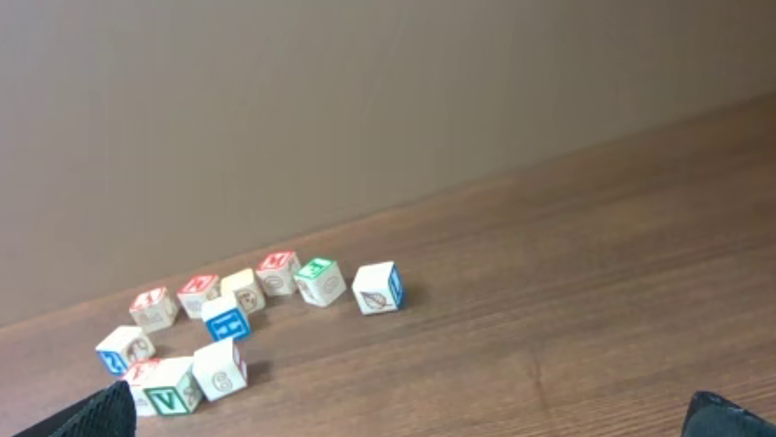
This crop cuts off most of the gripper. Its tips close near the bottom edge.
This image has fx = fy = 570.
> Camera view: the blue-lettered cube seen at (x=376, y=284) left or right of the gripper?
Left, as far as I can tell.
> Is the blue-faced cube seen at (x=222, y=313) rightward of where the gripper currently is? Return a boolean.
false
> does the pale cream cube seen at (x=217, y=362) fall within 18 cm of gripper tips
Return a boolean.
false
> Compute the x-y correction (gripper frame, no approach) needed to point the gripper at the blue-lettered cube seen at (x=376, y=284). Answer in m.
Go 0.028 m left and 0.168 m down.
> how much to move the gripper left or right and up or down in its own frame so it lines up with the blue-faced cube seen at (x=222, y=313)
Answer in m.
You'd move 0.160 m left and 0.209 m down.
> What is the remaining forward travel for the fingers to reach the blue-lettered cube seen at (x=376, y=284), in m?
Roughly 0.312 m ahead of the tips.
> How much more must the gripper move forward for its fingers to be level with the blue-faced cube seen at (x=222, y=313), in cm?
32.9 cm ahead.
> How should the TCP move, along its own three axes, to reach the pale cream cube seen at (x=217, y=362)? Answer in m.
Shift 0.141 m left, 0.202 m down and 0.257 m forward.
